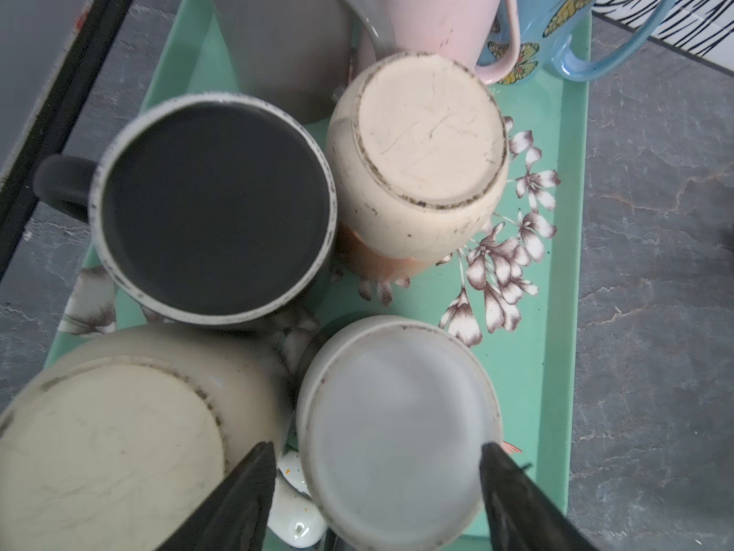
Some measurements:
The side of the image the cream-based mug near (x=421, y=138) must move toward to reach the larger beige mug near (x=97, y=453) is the left.
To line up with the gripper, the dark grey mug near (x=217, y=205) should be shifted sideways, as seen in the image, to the right.
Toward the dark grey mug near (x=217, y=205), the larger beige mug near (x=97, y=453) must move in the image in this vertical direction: up.
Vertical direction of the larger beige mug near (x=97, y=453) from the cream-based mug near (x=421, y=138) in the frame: down
